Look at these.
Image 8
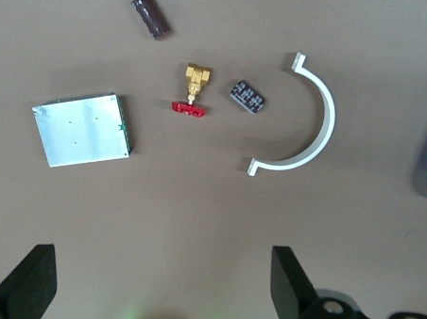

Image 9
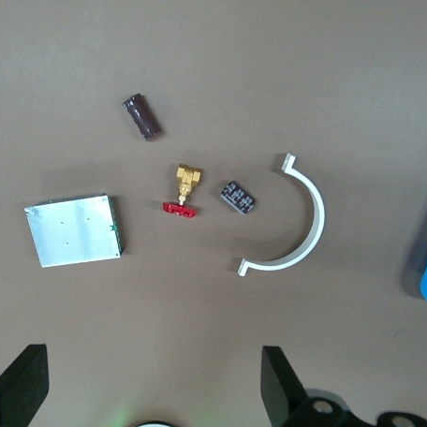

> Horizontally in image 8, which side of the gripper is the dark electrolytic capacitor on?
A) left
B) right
A
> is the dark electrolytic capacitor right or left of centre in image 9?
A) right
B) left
B
